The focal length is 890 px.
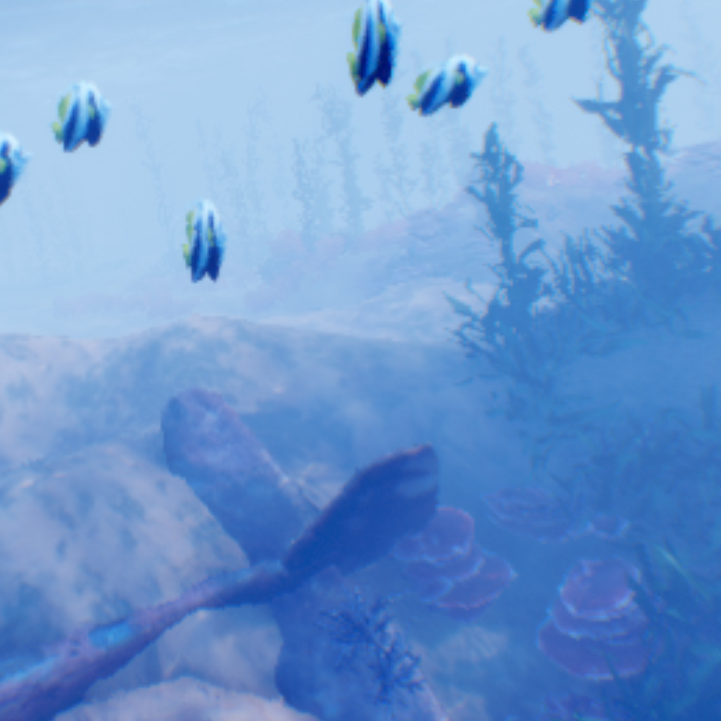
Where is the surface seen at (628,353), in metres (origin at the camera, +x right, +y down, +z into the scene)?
(3.29, -0.20, 12.62)

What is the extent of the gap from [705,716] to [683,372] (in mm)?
4405

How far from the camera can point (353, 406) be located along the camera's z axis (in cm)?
1264

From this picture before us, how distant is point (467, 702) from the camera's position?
9.58 m

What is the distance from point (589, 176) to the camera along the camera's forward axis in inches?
1026

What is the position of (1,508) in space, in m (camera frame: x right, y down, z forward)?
(-3.79, 1.55, 9.01)

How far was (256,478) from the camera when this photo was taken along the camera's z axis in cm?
1016

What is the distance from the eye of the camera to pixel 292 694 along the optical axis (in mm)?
8621

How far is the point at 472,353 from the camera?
1343 centimetres

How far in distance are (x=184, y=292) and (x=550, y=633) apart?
89.1 ft

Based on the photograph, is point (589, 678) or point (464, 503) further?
point (464, 503)

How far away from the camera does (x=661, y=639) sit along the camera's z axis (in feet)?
31.5

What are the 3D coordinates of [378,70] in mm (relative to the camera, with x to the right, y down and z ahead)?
(60, -1307, 3933)

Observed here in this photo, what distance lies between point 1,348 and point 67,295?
2489cm

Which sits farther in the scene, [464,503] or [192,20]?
[192,20]

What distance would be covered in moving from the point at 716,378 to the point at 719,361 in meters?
0.25

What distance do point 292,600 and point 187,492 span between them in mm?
1605

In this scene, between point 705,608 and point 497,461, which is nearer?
point 705,608

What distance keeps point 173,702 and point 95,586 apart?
4.24ft

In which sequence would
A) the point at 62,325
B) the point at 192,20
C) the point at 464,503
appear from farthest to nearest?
the point at 192,20 > the point at 62,325 > the point at 464,503

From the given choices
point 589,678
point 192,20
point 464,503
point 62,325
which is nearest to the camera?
point 589,678

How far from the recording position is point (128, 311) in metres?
32.6

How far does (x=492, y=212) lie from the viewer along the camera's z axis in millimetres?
12926
